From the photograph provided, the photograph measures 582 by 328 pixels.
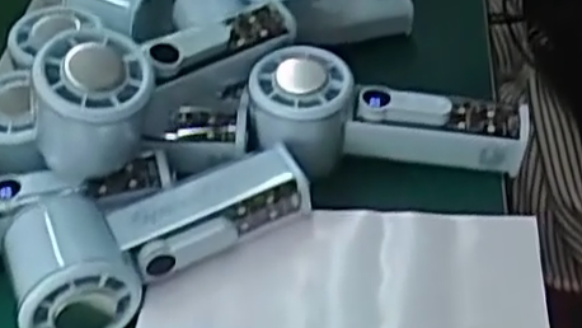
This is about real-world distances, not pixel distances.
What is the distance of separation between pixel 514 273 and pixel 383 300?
6.7 cm

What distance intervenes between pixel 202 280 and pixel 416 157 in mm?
141

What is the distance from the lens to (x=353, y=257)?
1.456 feet

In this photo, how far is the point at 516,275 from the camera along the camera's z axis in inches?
16.81

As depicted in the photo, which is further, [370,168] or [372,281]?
[370,168]

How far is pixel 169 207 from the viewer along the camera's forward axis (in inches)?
17.00

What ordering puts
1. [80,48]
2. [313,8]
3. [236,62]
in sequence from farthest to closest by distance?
[313,8]
[236,62]
[80,48]

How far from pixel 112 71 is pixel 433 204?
0.199m

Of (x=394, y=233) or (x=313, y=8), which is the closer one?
(x=394, y=233)

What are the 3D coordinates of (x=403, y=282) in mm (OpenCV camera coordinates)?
(57, 60, 432)

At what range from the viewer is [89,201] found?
441 mm

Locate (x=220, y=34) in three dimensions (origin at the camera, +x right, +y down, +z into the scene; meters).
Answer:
(-0.039, -0.071, 0.464)

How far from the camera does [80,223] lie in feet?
1.374

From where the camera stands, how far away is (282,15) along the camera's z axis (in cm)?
49.7

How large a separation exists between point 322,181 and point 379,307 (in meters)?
0.094

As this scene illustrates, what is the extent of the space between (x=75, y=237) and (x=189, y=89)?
11.2cm

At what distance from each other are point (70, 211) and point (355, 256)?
0.482 feet

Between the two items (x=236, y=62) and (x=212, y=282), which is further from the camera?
(x=236, y=62)

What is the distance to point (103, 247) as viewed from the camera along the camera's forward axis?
40.4cm

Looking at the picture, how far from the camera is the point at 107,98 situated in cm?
41.0

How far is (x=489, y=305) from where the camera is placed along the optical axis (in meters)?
0.423

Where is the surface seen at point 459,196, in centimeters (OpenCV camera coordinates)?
(9.8, 1.9, 49.5)

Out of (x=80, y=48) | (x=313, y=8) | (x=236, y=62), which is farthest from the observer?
(x=313, y=8)
